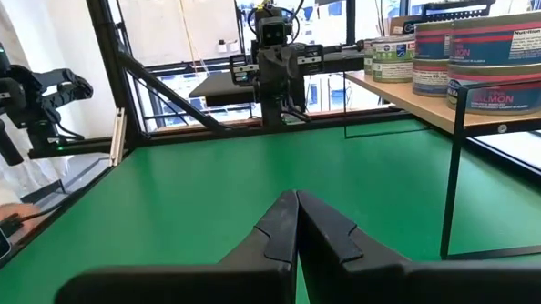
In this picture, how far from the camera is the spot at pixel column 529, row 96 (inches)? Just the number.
10.1
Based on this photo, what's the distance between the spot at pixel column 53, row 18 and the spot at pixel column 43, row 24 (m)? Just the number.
0.135
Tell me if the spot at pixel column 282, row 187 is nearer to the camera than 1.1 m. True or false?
true
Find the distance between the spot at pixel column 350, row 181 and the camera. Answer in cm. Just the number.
47.5
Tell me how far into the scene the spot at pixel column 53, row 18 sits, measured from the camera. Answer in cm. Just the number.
258.4
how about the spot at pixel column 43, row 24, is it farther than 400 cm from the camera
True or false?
false
